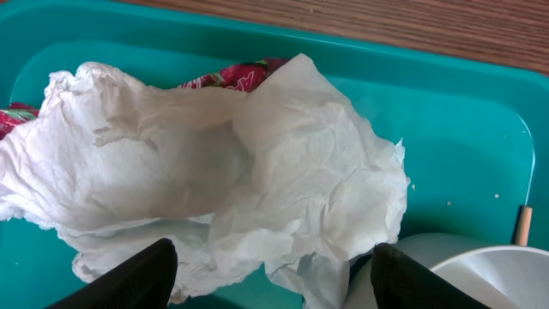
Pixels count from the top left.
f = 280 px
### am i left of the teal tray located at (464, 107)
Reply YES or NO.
YES

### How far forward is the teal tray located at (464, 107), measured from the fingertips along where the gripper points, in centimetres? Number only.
7.3

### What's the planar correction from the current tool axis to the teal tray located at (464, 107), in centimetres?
right: 10.2, up: 3.0

